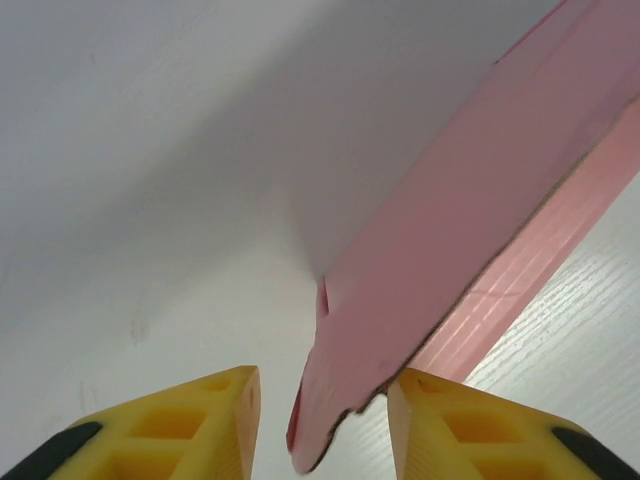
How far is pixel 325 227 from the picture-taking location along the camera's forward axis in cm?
20.6

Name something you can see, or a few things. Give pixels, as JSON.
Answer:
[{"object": "box", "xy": [479, 200]}]

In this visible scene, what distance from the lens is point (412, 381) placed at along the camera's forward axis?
0.265ft

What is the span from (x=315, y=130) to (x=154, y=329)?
137 mm

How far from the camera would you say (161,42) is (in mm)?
203

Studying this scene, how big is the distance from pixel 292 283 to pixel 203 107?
103 mm

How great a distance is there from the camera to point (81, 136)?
206 millimetres

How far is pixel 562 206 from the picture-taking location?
0.198m

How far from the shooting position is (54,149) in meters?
0.207

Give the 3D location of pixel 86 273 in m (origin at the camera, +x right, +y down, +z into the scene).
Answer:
(-0.124, 0.018, 0.210)

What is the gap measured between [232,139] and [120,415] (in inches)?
6.32

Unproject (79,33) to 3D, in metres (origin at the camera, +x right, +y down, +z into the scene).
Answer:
(-0.124, -0.108, 0.203)

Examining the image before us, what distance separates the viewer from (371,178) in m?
0.204

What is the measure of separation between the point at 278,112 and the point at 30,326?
6.99 inches

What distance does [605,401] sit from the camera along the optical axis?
8.17 inches
